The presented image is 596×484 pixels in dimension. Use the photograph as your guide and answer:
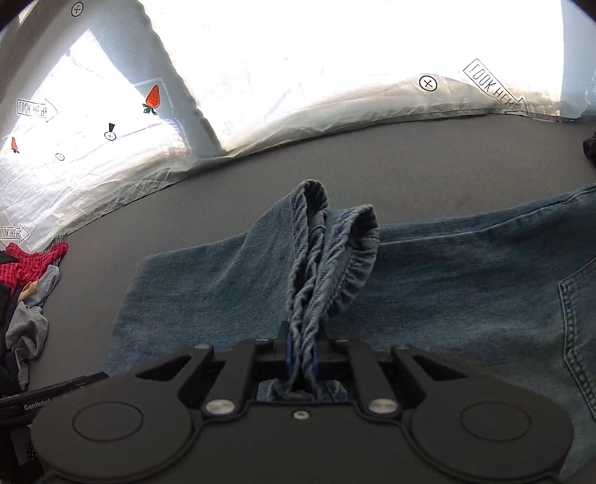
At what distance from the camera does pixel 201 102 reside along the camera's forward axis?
1.160ft

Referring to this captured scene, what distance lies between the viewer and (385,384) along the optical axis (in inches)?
2.56

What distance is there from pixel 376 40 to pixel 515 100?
25.5 cm

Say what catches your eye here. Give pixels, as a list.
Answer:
- jeans [324,257]

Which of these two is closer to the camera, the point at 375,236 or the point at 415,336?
the point at 375,236

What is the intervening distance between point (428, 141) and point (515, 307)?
25.1cm

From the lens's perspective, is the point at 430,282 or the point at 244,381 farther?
the point at 430,282

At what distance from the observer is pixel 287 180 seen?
35.4 centimetres

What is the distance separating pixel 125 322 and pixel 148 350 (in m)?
0.06

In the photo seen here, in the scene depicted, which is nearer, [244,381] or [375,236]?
[244,381]

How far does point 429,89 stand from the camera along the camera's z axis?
337 mm

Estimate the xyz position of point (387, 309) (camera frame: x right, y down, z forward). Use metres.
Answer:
(0.065, 0.041, 0.206)

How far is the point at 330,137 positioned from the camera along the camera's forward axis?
387 millimetres

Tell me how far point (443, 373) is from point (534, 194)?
285mm

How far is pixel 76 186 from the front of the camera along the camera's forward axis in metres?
0.50

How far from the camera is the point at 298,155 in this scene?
383 mm

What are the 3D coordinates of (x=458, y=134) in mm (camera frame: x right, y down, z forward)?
(214, -170, 314)

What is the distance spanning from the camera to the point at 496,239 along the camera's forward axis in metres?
0.20
